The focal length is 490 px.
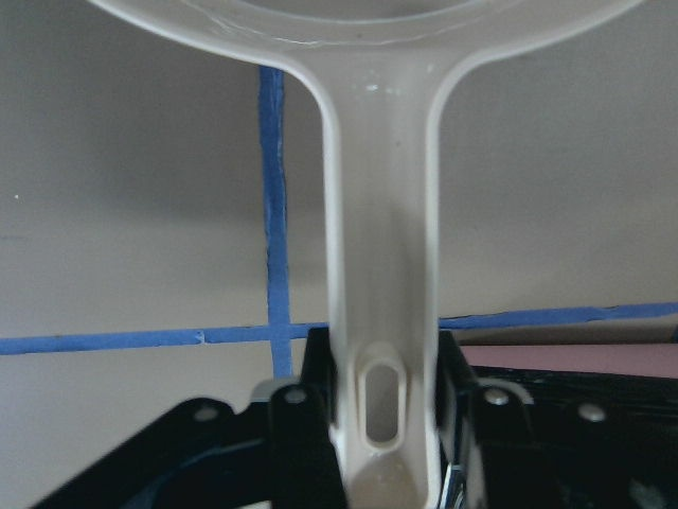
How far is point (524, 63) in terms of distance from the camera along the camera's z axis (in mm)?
207

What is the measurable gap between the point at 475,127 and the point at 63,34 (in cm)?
16.9

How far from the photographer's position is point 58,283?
0.222 meters

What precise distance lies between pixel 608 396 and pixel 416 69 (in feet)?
0.600

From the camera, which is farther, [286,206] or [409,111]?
[286,206]

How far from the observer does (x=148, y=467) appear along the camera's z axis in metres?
0.087

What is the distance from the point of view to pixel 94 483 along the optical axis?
0.083 meters

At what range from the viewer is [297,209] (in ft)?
0.724

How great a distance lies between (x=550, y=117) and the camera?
0.217 meters

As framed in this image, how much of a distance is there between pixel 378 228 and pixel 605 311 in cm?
17.9

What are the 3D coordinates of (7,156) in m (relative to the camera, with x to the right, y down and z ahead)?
(-0.137, -0.039, 0.198)

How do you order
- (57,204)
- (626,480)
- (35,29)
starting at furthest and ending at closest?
(57,204), (35,29), (626,480)

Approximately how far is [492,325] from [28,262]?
0.735ft

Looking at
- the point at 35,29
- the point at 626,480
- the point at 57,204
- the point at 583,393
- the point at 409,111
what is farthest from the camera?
the point at 583,393

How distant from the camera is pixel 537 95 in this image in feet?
0.699

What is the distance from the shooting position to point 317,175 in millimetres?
216

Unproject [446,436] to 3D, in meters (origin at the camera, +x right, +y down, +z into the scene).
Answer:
(0.027, 0.047, 0.127)

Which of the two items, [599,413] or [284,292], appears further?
[284,292]

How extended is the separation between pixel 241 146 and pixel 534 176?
134 millimetres

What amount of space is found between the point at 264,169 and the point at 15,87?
0.100 metres

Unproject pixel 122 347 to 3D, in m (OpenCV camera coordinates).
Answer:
(-0.108, 0.046, 0.238)

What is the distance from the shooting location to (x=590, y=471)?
99mm
